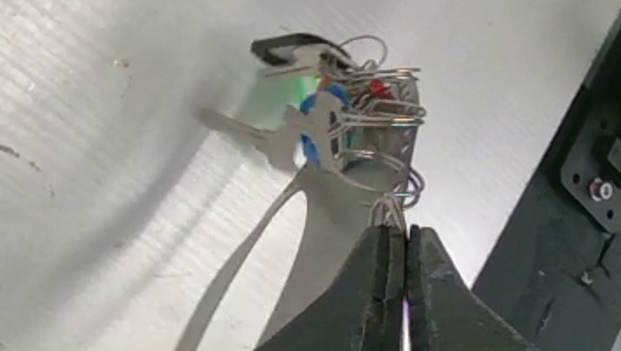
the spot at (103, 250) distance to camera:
31.9 centimetres
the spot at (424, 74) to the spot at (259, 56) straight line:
9.2 centimetres
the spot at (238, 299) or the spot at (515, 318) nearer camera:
The spot at (238, 299)
